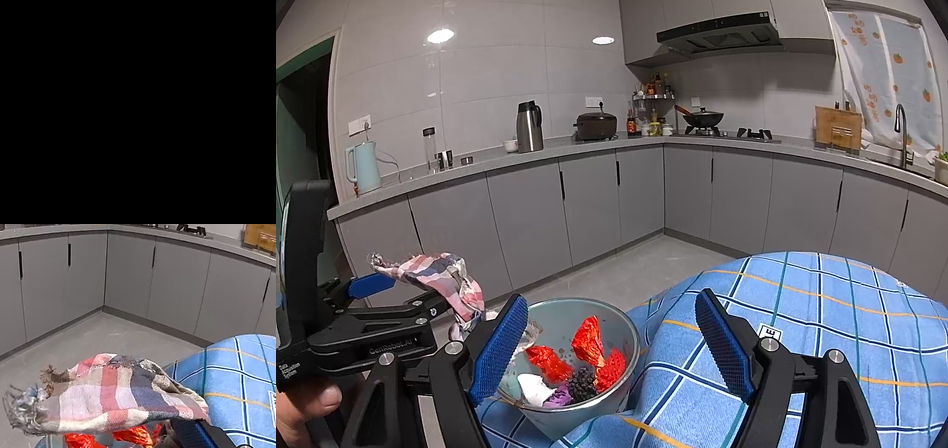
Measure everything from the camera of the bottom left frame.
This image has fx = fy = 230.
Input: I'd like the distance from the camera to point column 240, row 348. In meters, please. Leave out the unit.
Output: 0.509
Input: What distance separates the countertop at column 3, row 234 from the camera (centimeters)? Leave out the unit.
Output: 90.2
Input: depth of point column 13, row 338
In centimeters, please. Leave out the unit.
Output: 121.9
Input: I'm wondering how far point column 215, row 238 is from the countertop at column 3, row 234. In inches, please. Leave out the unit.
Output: 63.5
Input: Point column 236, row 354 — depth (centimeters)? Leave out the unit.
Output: 48.1
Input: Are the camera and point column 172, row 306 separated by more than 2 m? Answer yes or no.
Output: no
